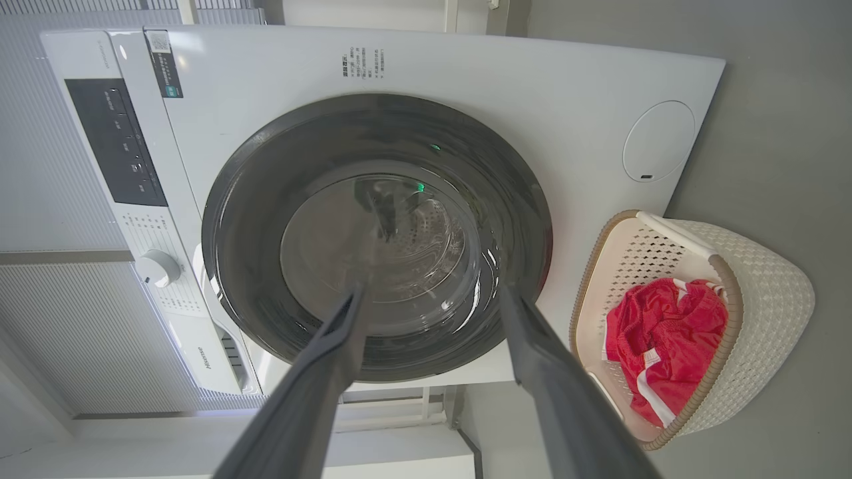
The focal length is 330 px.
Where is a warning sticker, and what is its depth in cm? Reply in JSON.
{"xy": [362, 58], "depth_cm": 35.6}
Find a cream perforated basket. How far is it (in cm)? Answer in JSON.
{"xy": [649, 248], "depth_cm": 47.3}
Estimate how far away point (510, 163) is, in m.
0.385
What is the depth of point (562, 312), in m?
0.568
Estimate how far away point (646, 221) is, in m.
0.379
